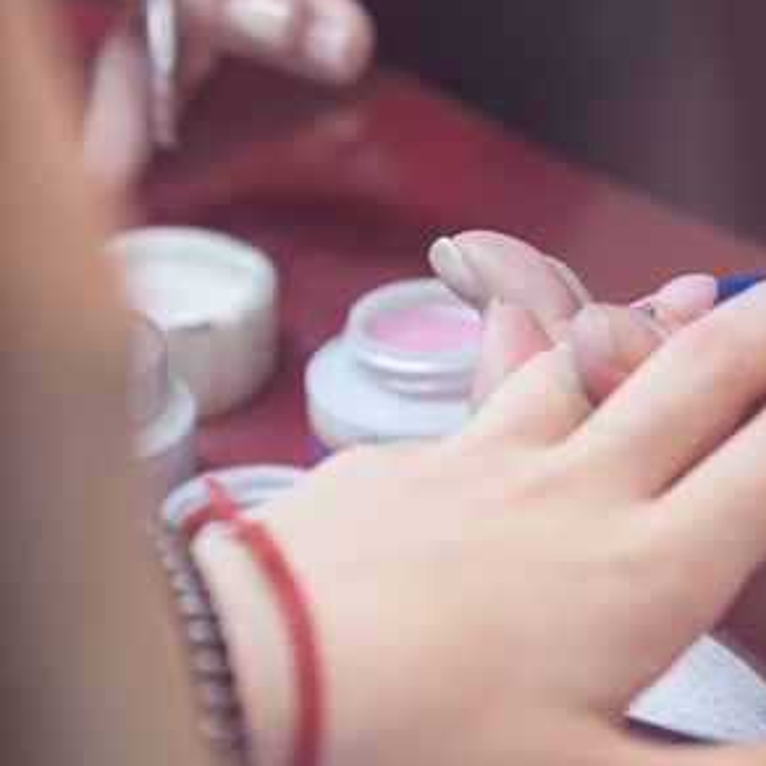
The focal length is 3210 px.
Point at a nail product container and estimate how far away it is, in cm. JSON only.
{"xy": [205, 308], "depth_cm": 70.6}
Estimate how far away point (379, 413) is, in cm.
66.2
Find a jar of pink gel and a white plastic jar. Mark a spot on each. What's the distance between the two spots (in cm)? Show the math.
Jar of pink gel: at (394, 368), depth ~ 66.4 cm
White plastic jar: at (161, 413), depth ~ 66.2 cm
Gap across the image ~ 4.9 cm
Depth gap = 66.4 - 66.2 = 0.2 cm
Distance = sqrt(gap across the image**2 + depth gap**2) = sqrt(4.9**2 + 0.2**2) = 4.9 cm
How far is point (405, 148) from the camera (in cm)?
81.4
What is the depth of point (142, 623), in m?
0.423
